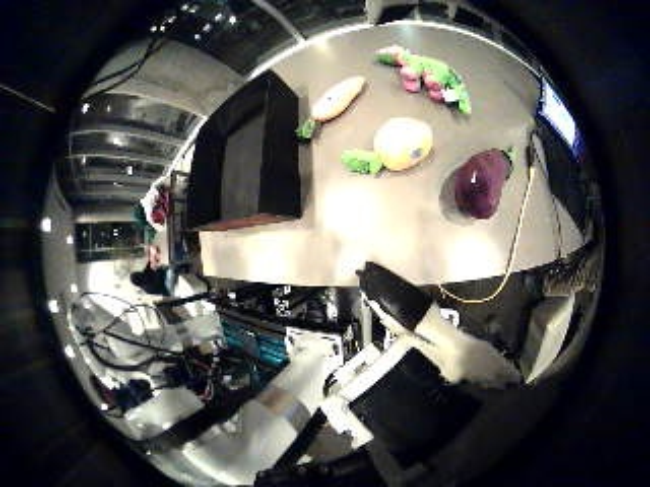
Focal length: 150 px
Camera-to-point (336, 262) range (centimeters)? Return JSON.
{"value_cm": 33.4}
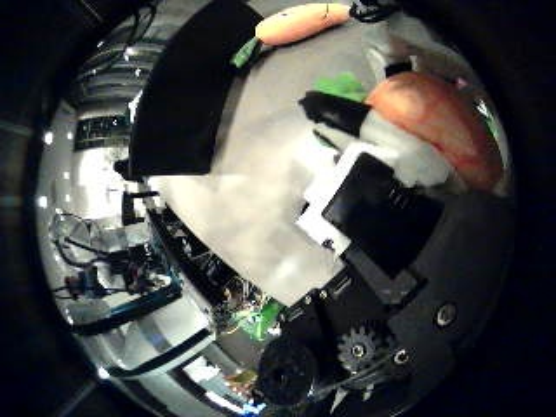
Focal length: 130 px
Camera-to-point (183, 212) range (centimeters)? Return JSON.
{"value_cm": 32.5}
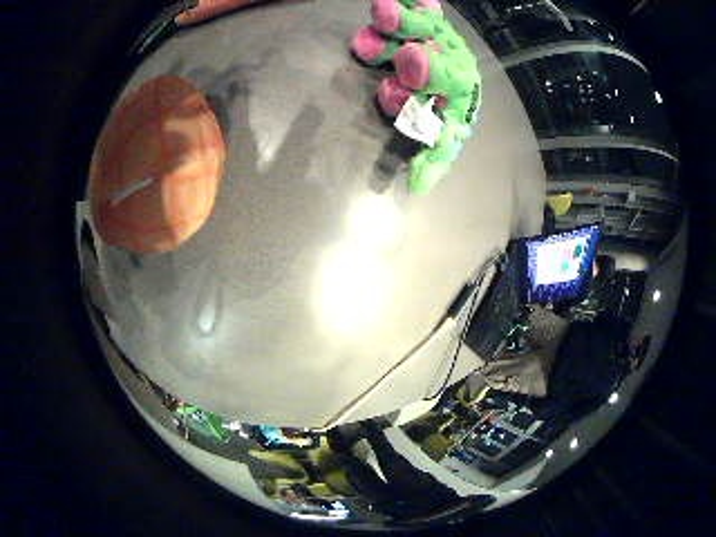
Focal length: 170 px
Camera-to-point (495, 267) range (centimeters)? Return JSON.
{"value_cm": 29.8}
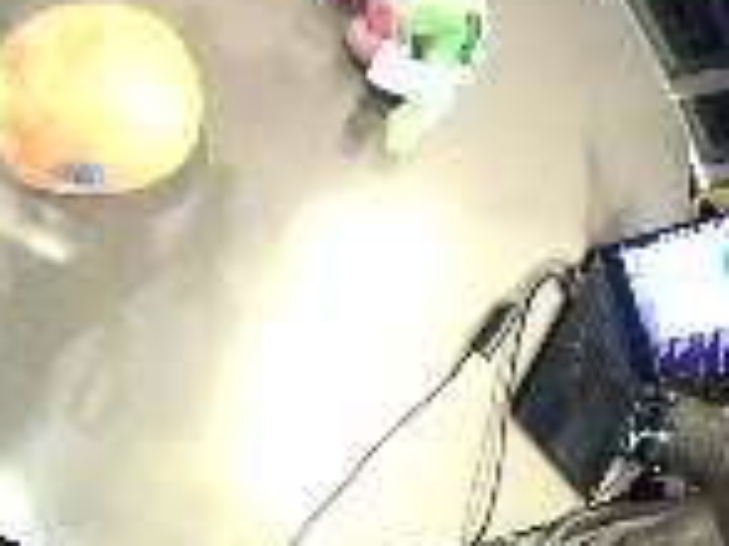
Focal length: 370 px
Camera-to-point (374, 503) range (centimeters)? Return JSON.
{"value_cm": 28.3}
